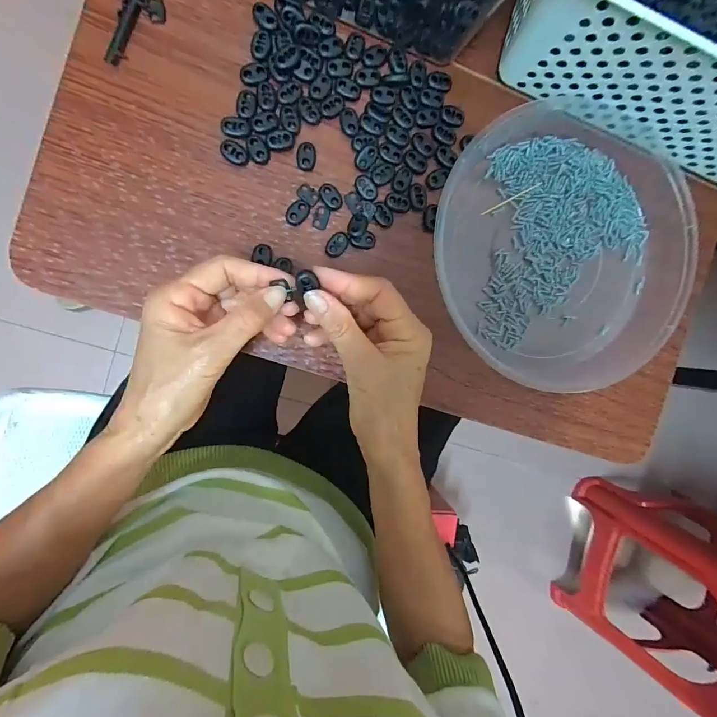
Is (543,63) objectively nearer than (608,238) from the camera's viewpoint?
Yes

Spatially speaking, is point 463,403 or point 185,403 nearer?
point 185,403

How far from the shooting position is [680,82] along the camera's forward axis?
276mm

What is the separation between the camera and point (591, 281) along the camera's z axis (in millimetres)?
362

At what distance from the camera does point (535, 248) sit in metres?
0.347

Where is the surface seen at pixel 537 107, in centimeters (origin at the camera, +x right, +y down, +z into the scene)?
(14.8, -20.7, 32.0)

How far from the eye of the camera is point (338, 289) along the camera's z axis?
0.250 meters

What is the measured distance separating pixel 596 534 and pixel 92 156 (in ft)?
3.731

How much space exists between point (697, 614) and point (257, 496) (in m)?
1.226

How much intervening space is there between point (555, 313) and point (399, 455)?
211 mm

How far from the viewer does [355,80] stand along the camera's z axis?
0.314 metres

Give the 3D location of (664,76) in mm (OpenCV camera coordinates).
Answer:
(216, -199, 275)

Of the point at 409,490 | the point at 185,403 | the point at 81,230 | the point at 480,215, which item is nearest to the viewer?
the point at 185,403

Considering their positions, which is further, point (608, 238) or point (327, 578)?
point (608, 238)

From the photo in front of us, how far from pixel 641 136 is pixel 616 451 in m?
0.291

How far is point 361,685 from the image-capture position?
20.9 centimetres

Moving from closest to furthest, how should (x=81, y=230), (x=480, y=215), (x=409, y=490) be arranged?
(x=409, y=490) < (x=81, y=230) < (x=480, y=215)

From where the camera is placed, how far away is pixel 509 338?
0.350m

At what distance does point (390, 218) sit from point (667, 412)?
4.833 feet

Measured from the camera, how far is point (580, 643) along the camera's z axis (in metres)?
1.670

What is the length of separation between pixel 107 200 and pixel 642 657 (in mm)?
1136

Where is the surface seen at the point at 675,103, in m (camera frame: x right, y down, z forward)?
(0.240, -0.193, 0.294)

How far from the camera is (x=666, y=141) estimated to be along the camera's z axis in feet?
1.107
